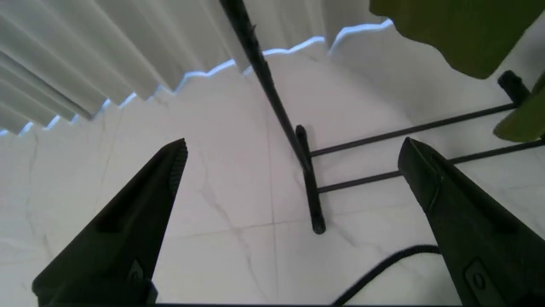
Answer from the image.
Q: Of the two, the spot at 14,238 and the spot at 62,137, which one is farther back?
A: The spot at 62,137, I'd say.
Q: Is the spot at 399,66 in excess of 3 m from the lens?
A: no
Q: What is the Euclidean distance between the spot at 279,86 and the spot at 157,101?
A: I'd say 0.66 m.
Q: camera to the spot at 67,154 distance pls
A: Maybe 1.42 m.
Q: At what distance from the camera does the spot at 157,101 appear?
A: Roughly 1.42 m.
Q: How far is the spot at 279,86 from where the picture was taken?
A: 1.21 m, roughly.
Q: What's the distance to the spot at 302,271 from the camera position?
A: 0.82 m.
